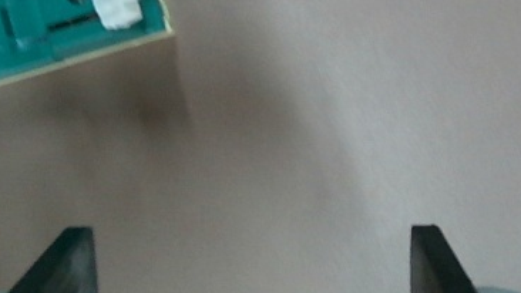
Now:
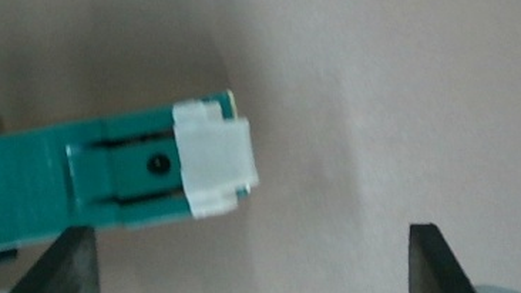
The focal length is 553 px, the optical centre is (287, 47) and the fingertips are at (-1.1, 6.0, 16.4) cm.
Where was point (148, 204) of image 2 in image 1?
[71, 28]
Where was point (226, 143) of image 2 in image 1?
out of view
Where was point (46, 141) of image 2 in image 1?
out of view
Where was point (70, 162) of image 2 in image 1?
[8, 10]
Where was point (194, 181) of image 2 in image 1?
out of view
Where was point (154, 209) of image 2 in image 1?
[76, 32]
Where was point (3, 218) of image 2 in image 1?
out of view
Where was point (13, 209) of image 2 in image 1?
out of view
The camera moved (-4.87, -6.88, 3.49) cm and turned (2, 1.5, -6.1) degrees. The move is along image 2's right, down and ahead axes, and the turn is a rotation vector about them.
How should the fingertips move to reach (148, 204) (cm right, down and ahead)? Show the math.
Match in image 1: (71, 28)
Lens distortion: small
With the camera's turn undone = (71, 28) rotated by (-2, -1.5, 6.1) degrees = (57, 23)
Parallax in y = 23 - 204 = -181 px
Pixels from centre = 23 - 47 = -24 px
Depth = (focal length * move down - pixels from centre * move ahead) / parallax = (553 * (-6.88) - (-24) * 3.49) / (-181) = (-3804.64 - (-83.76)) / (-181) = -3720.88 / (-181) = 20.6 cm
Right of the camera = (x - centre x) * depth / focal length = (148 - 287) * 20.6 / 553 = -5.2 cm
Down from the camera = (y - centre y) * depth / focal length = (204 - 47) * 20.6 / 553 = 5.8 cm
From the fingertips = (right, down, depth) - fingertips = (-5.2, 5.8, 20.6) - (-1.1, 6.0, 16.4) = (-4.1, -0.2, 4.2) cm
If I closed now, would that point be between the fingertips? no
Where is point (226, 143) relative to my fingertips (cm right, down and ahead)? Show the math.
Match in image 1: out of view, so can't triangulate
Depth by eye: about 19.3 cm
Right of the camera = (x - centre x) * depth / focal length = (226 - 287) * 19.3 / 553 = -2.1 cm
Down from the camera = (y - centre y) * depth / focal length = (143 - 47) * 19.3 / 553 = 3.4 cm
From the fingertips = (right, down, depth) - fingertips = (-2.1, 3.4, 19.3) - (-1.1, 6.0, 16.4) = (-1.0, -2.6, 2.9) cm
If I closed now, would that point be between the fingertips? no
